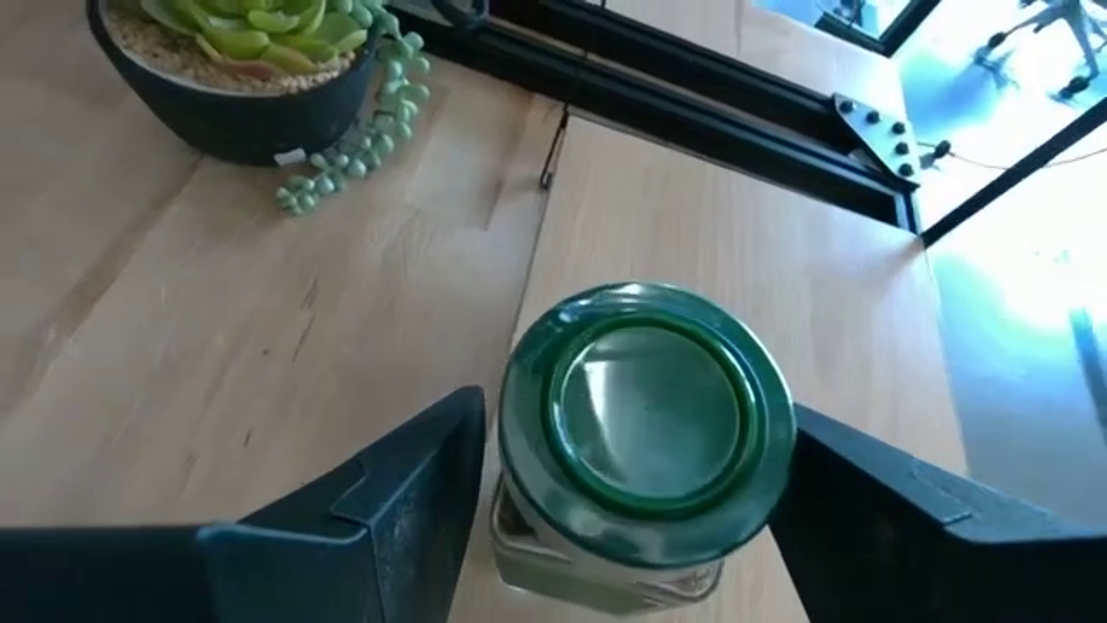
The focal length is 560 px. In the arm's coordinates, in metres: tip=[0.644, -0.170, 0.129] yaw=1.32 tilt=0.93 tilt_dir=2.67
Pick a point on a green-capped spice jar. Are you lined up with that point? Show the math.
Green-capped spice jar: at (647, 421)
Going straight down, the gripper lands at: (618, 407)
Gap right in the picture ~ -0.005 m (measured in the arm's xy plane; from this camera angle, the point appears right of the landing spot)
Gap up in the picture ~ -0.012 m
Picture right, in the arm's axes = (cos(yaw), sin(yaw)) = (cos(1.32), sin(1.32)) = (0.248, 0.969)
Picture up, in the arm's axes = (-sin(yaw), cos(yaw)) = (-0.969, 0.248)
Move = gap right * picture right + gap up * picture up = -0.005 * (0.248, 0.969) + (-0.012) * (-0.969, 0.248) = (0.010, -0.008) m
New position = tip + move = (0.644, -0.170) + (0.010, -0.008) = (0.654, -0.178) m
Length of the move = sqrt(0.010**2 + (-0.008)**2) = 0.013 m
Lined up (within 0.02 m)? 0.013 < 0.02, so yes
